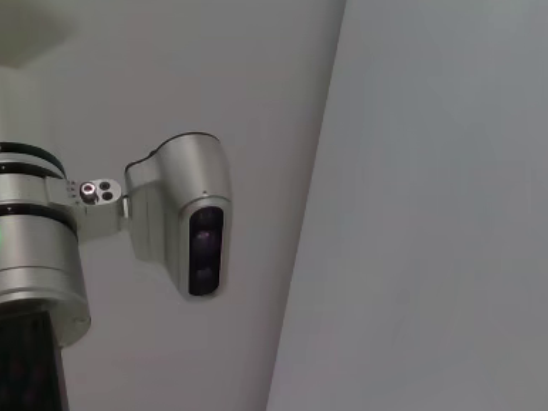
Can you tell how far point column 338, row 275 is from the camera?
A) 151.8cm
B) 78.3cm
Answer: B)
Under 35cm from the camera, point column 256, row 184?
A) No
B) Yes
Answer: A)
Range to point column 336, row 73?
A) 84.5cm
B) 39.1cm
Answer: A)
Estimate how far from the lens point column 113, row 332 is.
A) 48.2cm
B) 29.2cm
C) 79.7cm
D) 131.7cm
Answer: C)
